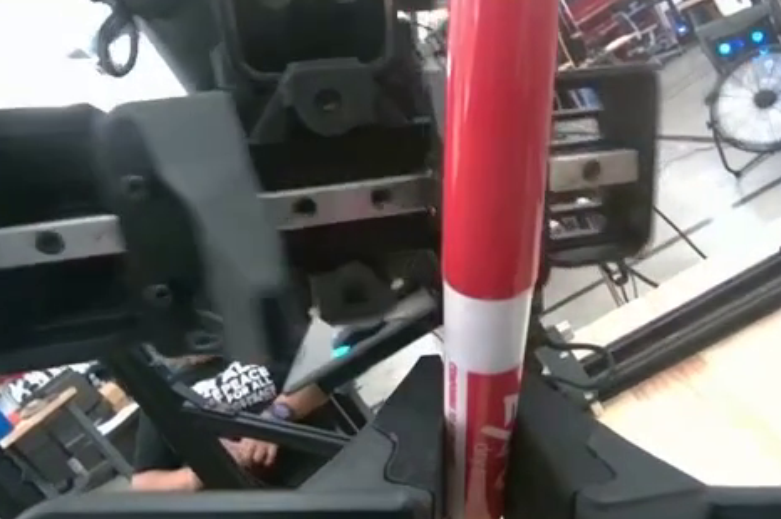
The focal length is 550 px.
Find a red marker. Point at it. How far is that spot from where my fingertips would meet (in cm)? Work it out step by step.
Where the fingertips would meet: at (465, 374), depth ≈ 10.9 cm
Red marker: at (498, 128), depth ≈ 5.1 cm
Ahead = object depth - fingertip depth = 5.1 - 10.9 = -5.8 cm
Right of the fingertips ≈ -0.2 cm
Down from the fingertips ≈ -3.3 cm
Straight-line distance = √(ahead² + right² + down²) = √((-5.8)² + (-0.2)² + (-3.3)²) = 6.7 cm
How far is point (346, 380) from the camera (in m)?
1.066
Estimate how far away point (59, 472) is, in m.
3.623
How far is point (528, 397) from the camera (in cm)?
8.5
